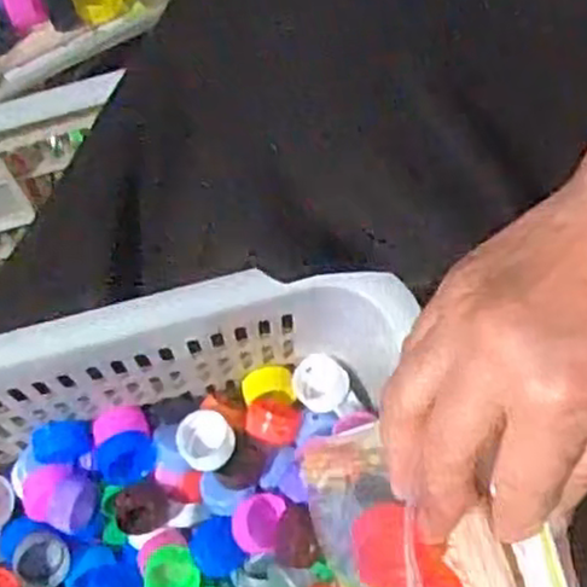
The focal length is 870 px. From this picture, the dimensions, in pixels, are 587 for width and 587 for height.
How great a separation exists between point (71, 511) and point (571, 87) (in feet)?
1.185

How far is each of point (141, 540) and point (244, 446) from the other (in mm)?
87

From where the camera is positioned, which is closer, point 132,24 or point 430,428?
point 430,428

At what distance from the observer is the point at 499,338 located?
26.5 centimetres

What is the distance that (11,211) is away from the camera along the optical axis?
558 mm

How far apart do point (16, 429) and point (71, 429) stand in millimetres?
33

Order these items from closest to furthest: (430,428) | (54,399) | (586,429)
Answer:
(586,429)
(430,428)
(54,399)

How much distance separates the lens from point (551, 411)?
0.258m

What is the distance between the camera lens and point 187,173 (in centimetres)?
44.9

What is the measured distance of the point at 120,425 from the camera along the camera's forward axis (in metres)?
0.535

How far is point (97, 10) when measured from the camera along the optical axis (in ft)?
1.862

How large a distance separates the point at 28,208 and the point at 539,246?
37.9 centimetres

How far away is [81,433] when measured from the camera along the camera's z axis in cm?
52.6

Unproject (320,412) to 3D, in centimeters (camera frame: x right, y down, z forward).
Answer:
(1.6, 7.2, 53.6)

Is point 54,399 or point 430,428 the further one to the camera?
point 54,399

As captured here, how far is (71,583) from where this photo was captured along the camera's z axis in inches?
21.10

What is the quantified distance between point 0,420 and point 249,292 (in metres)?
0.166

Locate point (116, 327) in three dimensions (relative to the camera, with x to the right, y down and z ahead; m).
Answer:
(-0.085, 0.016, 0.422)

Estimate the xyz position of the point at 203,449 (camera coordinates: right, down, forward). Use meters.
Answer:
(-0.053, 0.092, 0.523)

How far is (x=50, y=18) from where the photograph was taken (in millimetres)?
579

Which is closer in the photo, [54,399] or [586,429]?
[586,429]

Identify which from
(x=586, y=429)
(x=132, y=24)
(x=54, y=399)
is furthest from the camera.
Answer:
(x=132, y=24)

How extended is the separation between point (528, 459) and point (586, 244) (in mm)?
68
